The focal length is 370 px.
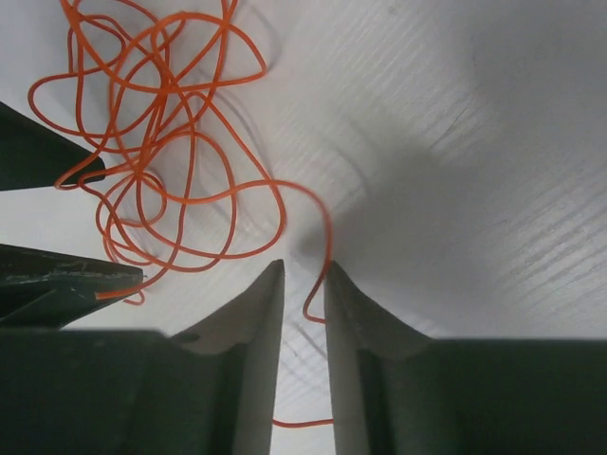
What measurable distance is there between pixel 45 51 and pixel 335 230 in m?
0.181

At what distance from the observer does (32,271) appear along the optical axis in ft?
0.372

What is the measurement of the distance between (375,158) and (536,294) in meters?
0.071

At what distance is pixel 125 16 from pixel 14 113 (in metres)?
0.063

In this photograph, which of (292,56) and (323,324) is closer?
(292,56)

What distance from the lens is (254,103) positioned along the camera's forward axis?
148mm

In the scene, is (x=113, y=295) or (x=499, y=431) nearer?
(x=499, y=431)

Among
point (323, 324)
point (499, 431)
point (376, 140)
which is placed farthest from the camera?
point (323, 324)

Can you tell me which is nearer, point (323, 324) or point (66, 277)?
point (66, 277)

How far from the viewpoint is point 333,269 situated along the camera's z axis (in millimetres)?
137

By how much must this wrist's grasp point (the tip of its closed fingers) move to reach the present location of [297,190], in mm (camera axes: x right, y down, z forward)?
(-2, -35, 1)

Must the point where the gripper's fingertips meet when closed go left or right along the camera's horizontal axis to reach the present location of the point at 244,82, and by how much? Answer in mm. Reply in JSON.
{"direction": "left", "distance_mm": 23}

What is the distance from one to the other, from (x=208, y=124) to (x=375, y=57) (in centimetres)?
7.6

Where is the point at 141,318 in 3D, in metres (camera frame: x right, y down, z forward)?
(-0.097, 0.052, 0.220)

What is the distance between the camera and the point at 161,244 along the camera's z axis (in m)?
0.194

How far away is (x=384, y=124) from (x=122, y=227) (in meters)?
0.153

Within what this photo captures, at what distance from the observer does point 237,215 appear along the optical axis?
16.7cm

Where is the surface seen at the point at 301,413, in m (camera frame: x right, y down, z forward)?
(-0.002, 0.091, 0.185)

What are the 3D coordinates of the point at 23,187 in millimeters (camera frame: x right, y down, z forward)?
(-128, -21, 167)

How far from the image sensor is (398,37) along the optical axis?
11.9 centimetres

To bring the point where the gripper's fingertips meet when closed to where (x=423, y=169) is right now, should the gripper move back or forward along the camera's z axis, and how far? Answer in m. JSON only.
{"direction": "back", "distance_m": 0.022}

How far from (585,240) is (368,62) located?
0.089 meters

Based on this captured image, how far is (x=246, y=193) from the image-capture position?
162mm

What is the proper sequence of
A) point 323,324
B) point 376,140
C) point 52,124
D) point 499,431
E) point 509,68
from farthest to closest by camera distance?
1. point 52,124
2. point 323,324
3. point 376,140
4. point 509,68
5. point 499,431

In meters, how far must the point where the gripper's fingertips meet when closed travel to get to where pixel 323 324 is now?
0.029

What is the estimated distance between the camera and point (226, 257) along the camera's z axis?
177 mm

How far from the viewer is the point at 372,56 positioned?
0.407 ft
